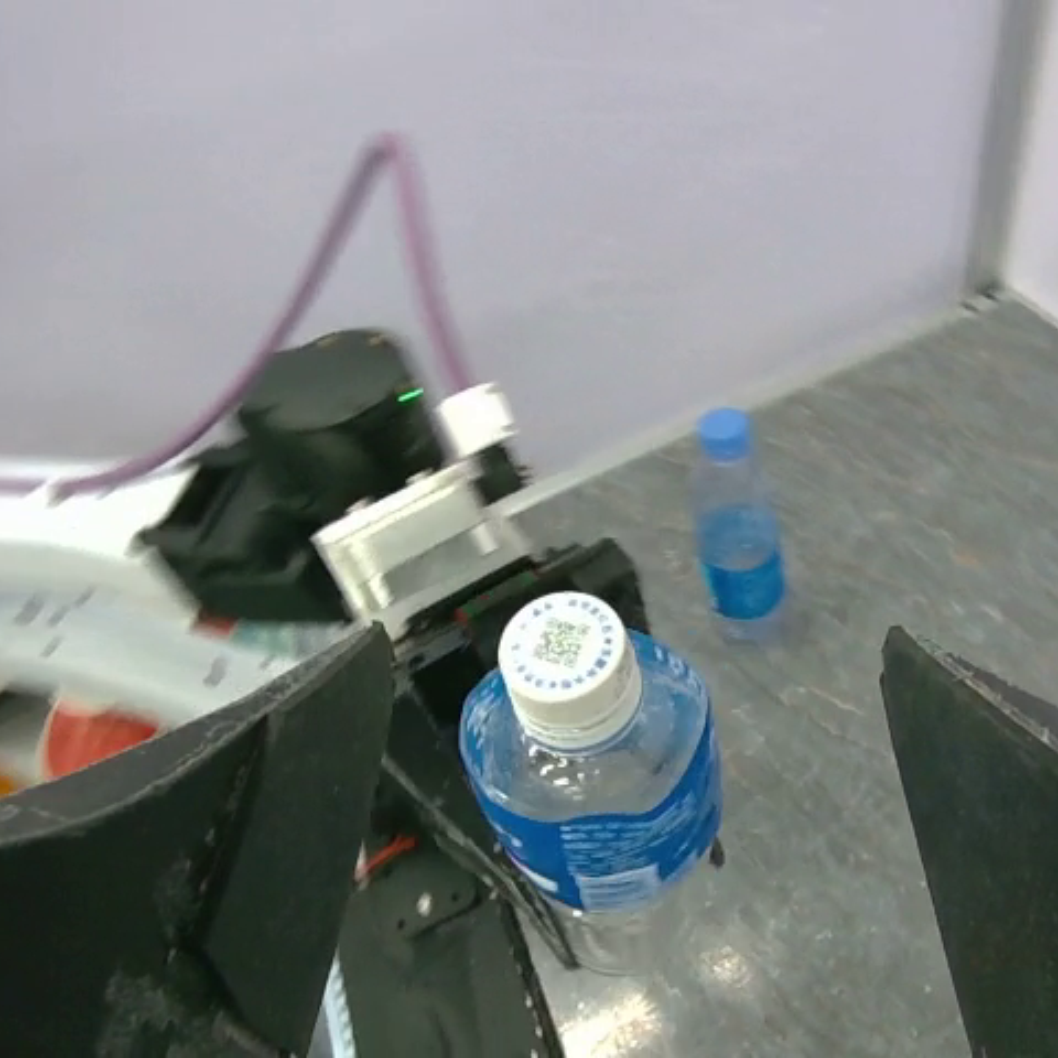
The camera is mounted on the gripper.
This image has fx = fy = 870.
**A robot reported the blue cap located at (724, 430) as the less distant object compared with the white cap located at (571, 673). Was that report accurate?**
no

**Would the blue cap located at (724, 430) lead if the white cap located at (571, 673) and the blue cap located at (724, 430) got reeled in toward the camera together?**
no

